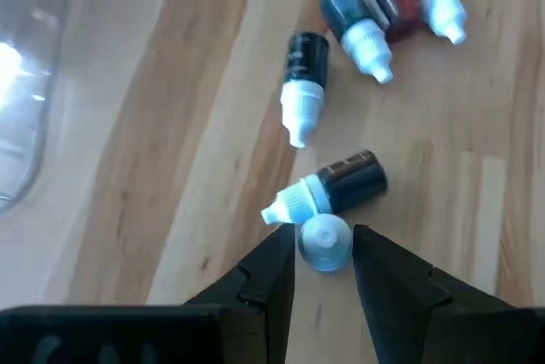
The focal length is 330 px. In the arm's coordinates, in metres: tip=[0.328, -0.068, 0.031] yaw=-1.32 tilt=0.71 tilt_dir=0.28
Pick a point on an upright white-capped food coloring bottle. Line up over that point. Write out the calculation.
Upright white-capped food coloring bottle: at (325, 243)
Where the gripper would land: (329, 241)
Error right in the image ≈ -0.001 m
Error up in the image ≈ -0.001 m
Image right, in the arm's axes = (cos(yaw), sin(yaw)) = (cos(-1.32), sin(-1.32)) = (0.248, -0.969)
Image up, in the arm's axes = (-sin(yaw), cos(yaw)) = (0.969, 0.248)
Move = error right * image right + error up * image up = -0.001 * (0.248, -0.969) + (-0.001) * (0.969, 0.248) = (-0.001, 0.001) m
Target = tip + move = (0.328, -0.068) + (-0.001, 0.001) = (0.327, -0.067) m
Distance to move = sqrt((-0.001)^2 + 0.001^2) = 0.001 m
Lined up already (within 0.02 m)? 0.001 < 0.02, so yes
